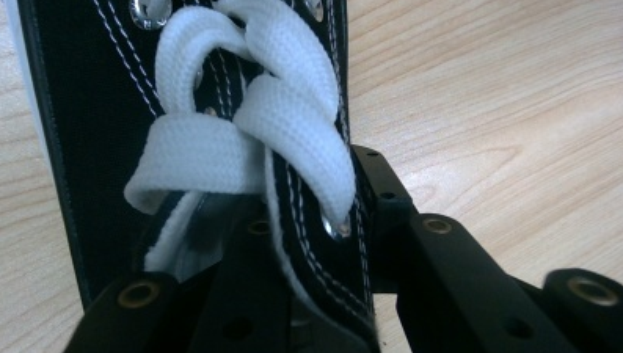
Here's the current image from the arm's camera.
The difference in camera distance, the spot at (360,69) minus the spot at (5,185), is 33 mm.
Between the spot at (10,243) and the spot at (187,49), the object deeper in the scene is the spot at (10,243).
The distance separating the spot at (159,275) and the spot at (10,232) is roughly 72 mm.
